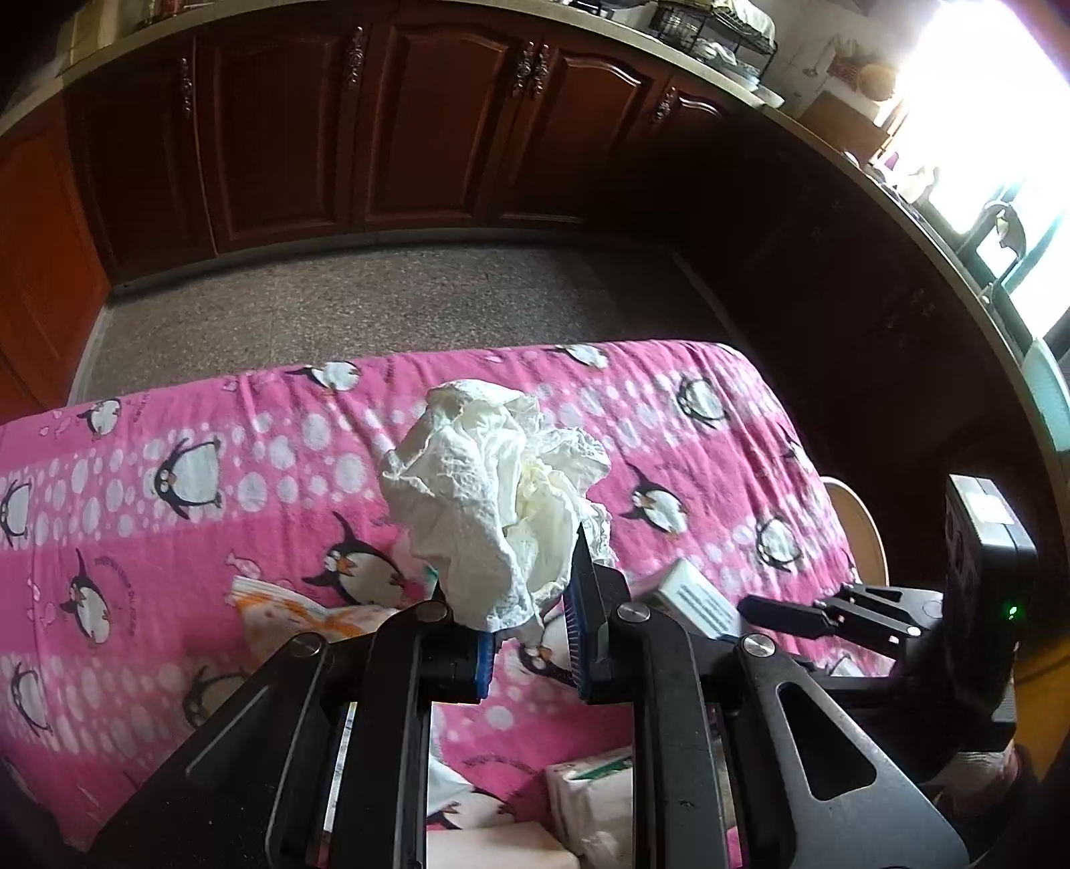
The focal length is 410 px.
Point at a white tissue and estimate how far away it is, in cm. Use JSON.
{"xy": [488, 486], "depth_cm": 8.0}
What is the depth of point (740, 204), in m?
1.13
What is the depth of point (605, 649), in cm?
7.3
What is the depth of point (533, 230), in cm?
122.0
